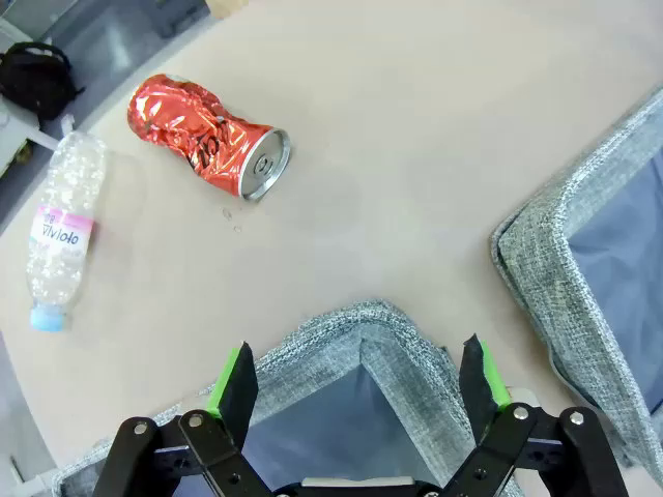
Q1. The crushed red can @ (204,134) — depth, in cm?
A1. 22.2 centimetres

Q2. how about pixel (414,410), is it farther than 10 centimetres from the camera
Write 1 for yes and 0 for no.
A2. 1

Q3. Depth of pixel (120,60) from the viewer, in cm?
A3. 139.3 centimetres

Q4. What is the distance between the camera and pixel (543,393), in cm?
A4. 21.0 centimetres

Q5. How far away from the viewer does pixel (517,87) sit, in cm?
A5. 23.7 centimetres

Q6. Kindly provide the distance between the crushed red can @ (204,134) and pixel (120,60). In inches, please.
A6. 67.2 inches

